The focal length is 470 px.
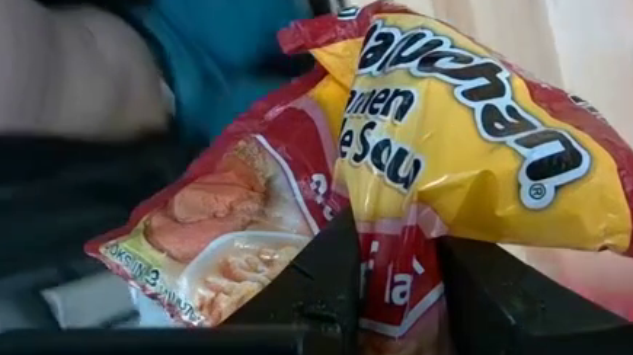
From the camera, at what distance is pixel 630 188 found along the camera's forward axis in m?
0.081

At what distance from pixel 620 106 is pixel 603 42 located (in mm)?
36

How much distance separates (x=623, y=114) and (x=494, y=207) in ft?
0.693

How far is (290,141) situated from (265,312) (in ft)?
0.243

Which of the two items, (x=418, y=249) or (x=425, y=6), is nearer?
(x=418, y=249)

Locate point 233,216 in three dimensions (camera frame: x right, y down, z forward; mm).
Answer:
(-22, 10, 132)

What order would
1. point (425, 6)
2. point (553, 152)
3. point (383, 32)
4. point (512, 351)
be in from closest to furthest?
1. point (512, 351)
2. point (553, 152)
3. point (383, 32)
4. point (425, 6)

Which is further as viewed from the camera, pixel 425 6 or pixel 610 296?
pixel 425 6

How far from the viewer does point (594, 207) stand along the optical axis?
8.0cm

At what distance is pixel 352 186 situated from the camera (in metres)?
0.097

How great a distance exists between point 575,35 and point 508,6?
4.4 centimetres

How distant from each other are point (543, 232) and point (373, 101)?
43 mm

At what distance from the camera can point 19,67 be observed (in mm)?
417

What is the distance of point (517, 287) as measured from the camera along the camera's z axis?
6.8 centimetres

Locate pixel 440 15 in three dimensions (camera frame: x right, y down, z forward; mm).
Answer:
(82, -108, 305)

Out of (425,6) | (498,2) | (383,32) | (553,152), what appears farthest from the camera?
(425,6)

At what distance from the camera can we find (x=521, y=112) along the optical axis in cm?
8.6

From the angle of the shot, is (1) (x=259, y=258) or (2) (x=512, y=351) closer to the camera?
(2) (x=512, y=351)

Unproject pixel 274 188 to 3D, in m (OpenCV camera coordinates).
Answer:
(-0.011, 0.003, 0.130)

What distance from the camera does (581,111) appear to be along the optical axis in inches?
3.58

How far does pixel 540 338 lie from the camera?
0.181 feet

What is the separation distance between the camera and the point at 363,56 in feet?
0.372

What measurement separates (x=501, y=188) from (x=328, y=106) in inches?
2.44
